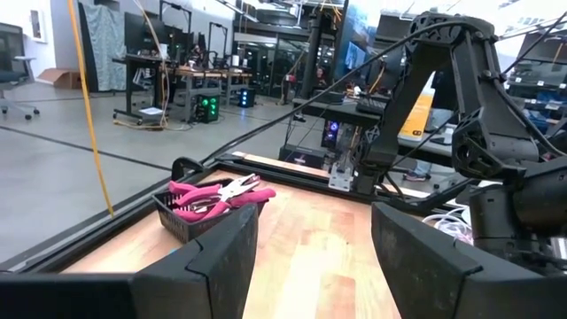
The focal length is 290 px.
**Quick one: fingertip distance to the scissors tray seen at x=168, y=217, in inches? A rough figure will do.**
~14 inches

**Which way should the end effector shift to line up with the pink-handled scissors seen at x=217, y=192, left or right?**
left

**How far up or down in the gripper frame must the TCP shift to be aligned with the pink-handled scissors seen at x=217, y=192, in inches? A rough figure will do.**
6 inches down

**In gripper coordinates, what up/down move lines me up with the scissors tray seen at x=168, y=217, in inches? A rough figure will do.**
6 inches down

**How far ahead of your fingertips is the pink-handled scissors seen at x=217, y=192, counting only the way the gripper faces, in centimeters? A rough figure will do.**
~31 centimeters

